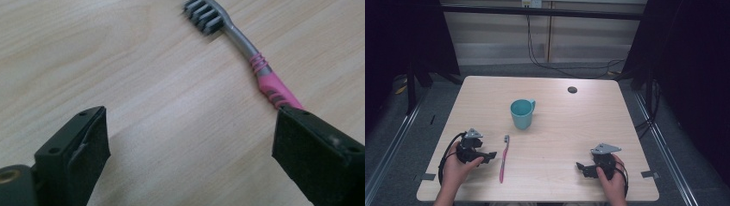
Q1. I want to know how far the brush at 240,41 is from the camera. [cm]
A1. I'd estimate 14.2 centimeters.

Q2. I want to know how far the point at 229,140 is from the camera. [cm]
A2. I'd estimate 12.6 centimeters.

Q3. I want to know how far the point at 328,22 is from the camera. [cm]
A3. I'd estimate 16.9 centimeters.

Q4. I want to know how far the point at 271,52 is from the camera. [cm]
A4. I'd estimate 15.2 centimeters.

